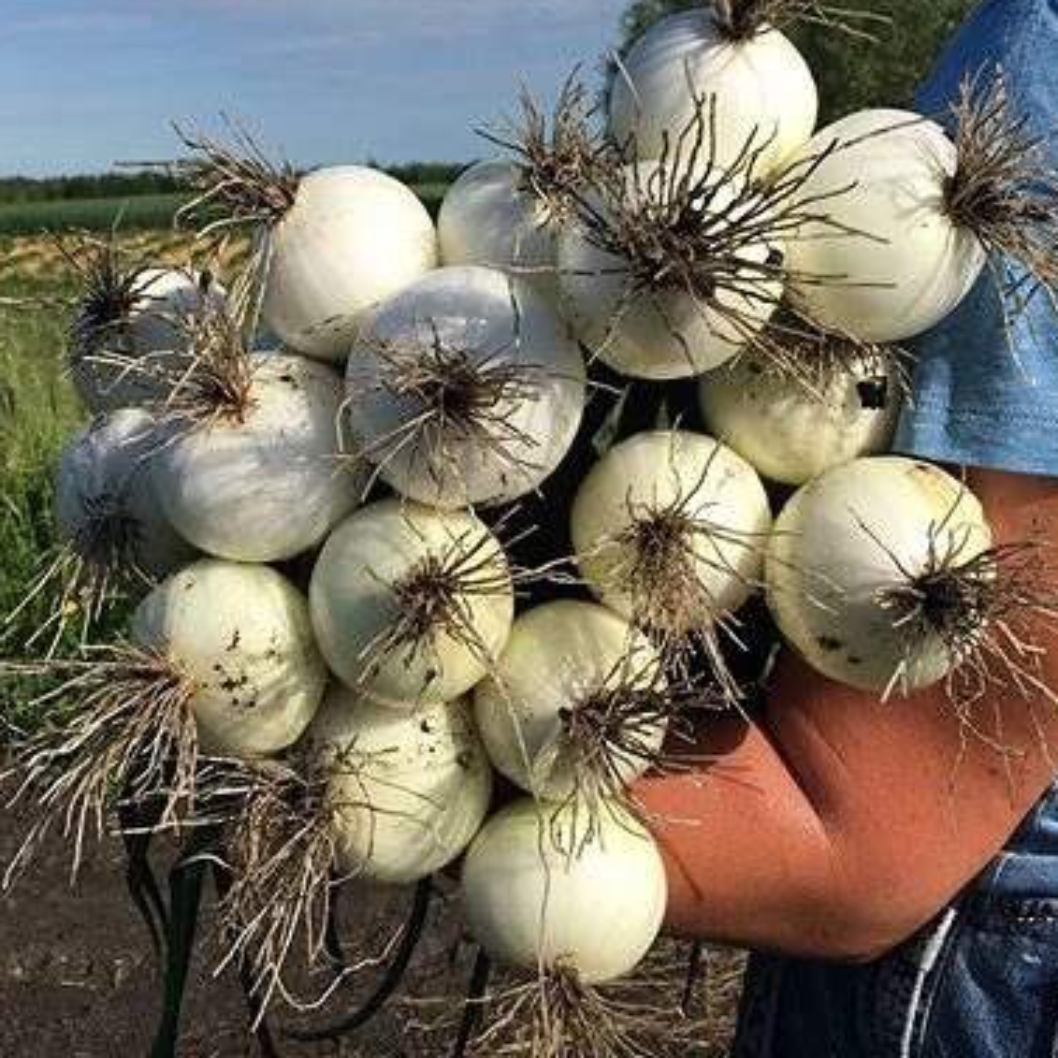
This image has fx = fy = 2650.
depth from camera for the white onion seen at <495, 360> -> ~101.2 cm
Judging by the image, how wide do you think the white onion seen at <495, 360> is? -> ~9.3 cm
